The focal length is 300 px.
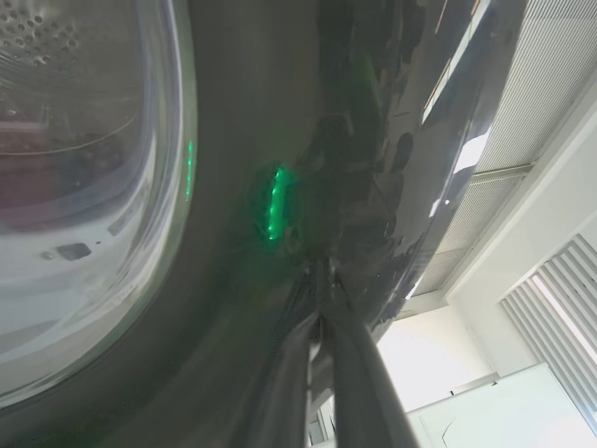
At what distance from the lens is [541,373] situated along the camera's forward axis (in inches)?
52.21

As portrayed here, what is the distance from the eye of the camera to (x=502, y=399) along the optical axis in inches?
49.86

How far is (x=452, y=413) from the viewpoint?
4.085ft

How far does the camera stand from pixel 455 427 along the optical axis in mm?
1210
